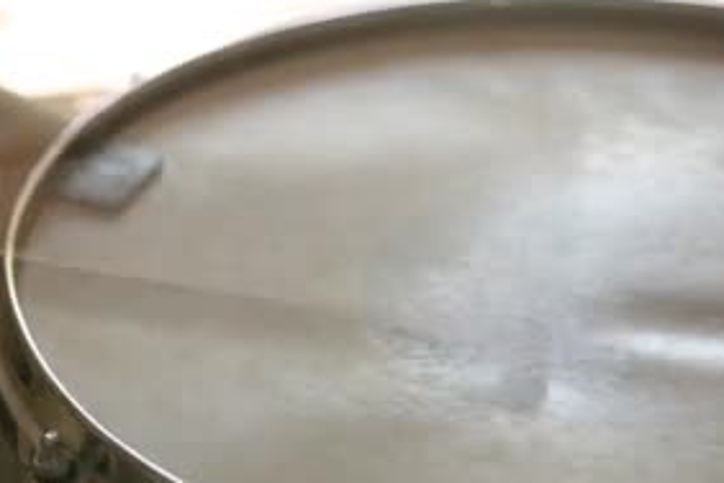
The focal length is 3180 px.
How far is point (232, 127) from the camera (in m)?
1.088
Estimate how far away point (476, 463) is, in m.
0.923
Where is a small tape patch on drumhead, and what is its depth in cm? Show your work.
Pixel: (109, 175)
Endpoints: (57, 188), (163, 163)
Size in the image = √((163 - 57)² + (188 - 163)²) = 109 px
Physical size ≈ 3.6 cm
Distance = focal length × physical size / size in the image = 3180 × 3.6 / 109 = 105.0 cm
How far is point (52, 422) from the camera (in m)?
0.924
